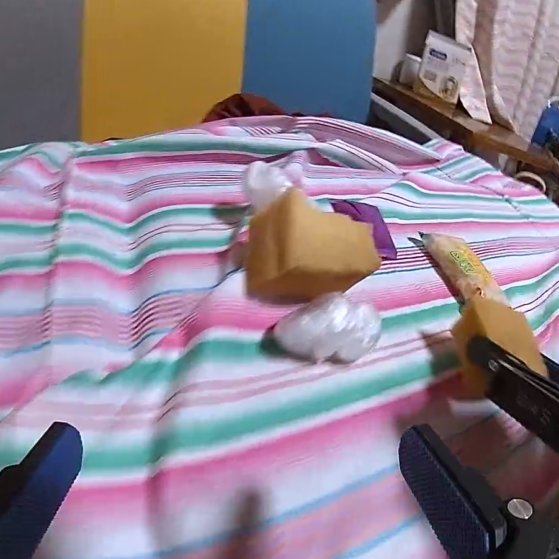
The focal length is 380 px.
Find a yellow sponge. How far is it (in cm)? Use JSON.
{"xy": [305, 252], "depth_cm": 21.6}
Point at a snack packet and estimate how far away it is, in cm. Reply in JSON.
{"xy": [457, 261], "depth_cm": 30.7}
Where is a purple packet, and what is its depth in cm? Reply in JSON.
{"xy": [381, 233], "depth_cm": 31.3}
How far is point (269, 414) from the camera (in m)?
0.194
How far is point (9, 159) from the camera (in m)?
0.360
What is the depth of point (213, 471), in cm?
16.6
